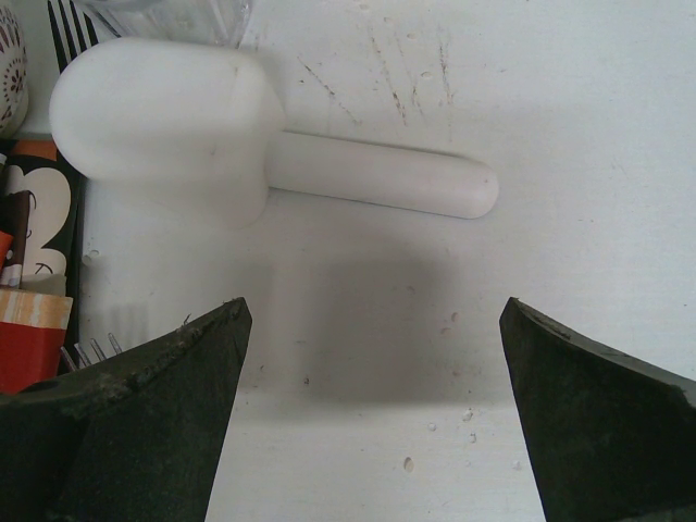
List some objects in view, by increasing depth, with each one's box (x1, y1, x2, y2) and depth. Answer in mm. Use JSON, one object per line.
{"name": "white rubber spatula", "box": [50, 38, 498, 227], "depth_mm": 159}
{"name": "red and beige box", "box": [0, 289, 73, 394], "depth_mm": 161}
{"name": "white patterned cup", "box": [0, 0, 29, 138], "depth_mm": 176}
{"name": "metal fork", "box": [60, 333, 123, 372], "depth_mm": 178}
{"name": "cartoon print book", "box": [0, 140, 82, 295], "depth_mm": 188}
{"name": "metal fork", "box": [47, 0, 98, 73], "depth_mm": 207}

